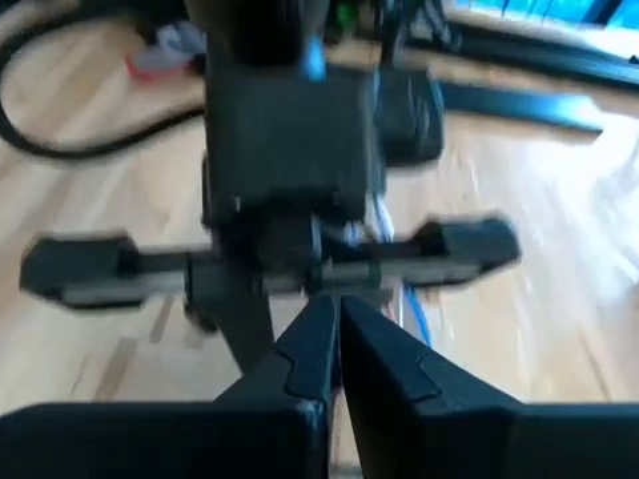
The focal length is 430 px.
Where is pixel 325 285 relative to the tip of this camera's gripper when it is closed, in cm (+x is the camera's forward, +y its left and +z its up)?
(4.6, 0.3, 0.2)

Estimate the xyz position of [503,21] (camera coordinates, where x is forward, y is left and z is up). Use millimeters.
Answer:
(538, -226, 268)

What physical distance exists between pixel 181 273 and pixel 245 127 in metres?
0.069

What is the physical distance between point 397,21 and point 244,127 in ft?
1.377

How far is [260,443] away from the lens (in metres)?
0.034

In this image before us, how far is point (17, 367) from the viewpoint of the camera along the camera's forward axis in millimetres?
194

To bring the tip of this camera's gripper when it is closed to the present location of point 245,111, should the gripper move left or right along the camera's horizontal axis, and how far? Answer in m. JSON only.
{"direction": "left", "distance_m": 0.025}

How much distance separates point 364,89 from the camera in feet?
0.380

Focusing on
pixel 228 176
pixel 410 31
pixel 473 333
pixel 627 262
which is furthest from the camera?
pixel 410 31

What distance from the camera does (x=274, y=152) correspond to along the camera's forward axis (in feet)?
0.369

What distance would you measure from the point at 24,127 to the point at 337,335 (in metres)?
0.320

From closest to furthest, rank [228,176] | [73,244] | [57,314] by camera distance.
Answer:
1. [228,176]
2. [73,244]
3. [57,314]

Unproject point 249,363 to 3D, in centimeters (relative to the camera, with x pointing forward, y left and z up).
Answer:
(15.8, 2.6, -4.6)

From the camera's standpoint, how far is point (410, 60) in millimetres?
461

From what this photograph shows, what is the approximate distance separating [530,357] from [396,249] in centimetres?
13.8

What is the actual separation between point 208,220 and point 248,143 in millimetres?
55

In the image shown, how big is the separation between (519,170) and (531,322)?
0.152m

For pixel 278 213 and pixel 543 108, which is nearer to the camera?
pixel 278 213

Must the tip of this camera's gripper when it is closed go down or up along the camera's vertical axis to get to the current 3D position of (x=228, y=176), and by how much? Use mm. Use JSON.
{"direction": "up", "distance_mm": 35}

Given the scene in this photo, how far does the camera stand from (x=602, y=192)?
366 millimetres

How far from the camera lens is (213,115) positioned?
0.113 metres

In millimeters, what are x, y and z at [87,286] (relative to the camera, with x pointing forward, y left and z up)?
(146, 81, -16)

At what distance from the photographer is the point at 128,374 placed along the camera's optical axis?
20.2 cm

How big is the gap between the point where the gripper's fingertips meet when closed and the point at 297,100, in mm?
56

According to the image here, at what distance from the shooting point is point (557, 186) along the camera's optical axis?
36.1cm

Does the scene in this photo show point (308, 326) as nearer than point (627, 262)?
Yes

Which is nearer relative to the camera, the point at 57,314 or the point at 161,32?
the point at 57,314
